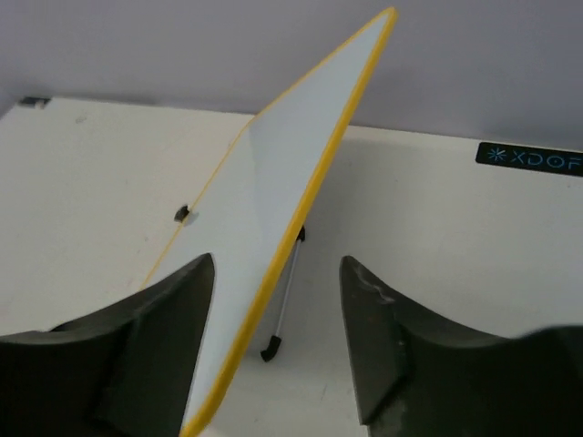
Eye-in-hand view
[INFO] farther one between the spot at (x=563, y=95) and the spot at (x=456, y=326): The spot at (x=563, y=95).
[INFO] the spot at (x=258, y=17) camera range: 0.423 m.
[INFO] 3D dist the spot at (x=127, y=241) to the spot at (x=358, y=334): 0.453 m.
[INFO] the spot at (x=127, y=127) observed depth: 0.644 m.
